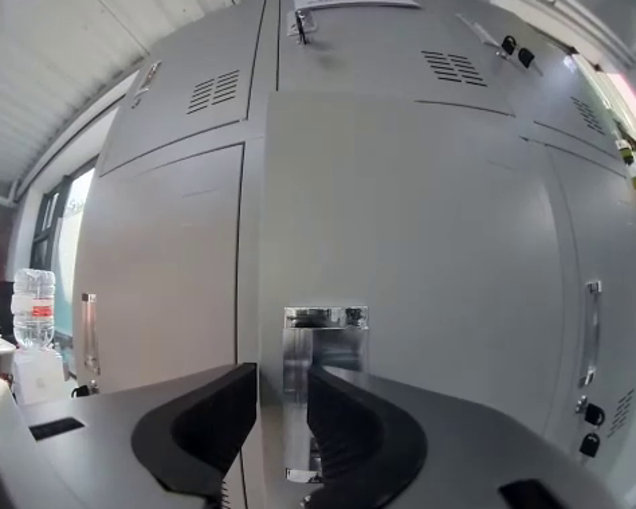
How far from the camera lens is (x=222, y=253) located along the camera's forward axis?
15.4 cm

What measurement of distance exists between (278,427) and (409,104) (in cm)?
29.4

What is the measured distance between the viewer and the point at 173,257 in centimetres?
15.8

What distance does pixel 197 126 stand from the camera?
0.184 m

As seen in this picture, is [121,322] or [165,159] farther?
[165,159]

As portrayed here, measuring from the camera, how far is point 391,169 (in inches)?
5.75

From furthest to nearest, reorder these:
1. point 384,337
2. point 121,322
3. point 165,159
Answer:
point 165,159
point 121,322
point 384,337

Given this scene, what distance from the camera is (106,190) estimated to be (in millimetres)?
189

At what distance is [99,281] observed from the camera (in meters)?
0.164

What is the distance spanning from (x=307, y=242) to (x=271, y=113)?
12.5 centimetres

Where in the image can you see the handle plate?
(322, 356)

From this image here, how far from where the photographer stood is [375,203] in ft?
0.466

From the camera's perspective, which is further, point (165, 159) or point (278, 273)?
point (165, 159)

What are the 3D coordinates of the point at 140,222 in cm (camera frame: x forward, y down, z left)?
(17.0, -3.8, 19.1)

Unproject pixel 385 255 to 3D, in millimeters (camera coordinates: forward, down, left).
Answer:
(136, 1, -46)

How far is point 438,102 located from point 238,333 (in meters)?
0.277

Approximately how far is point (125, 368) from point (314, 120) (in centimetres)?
31.7

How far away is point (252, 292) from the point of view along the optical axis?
146 millimetres
